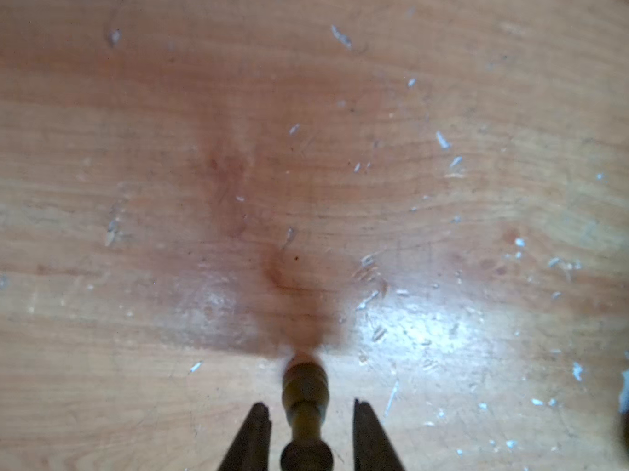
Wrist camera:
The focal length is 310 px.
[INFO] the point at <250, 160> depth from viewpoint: 9 centimeters.
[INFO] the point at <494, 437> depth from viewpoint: 13 centimeters.
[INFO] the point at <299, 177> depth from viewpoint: 9 centimeters.
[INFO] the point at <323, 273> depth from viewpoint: 10 centimeters.
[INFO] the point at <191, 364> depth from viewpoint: 11 centimeters.
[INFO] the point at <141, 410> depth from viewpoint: 12 centimeters.
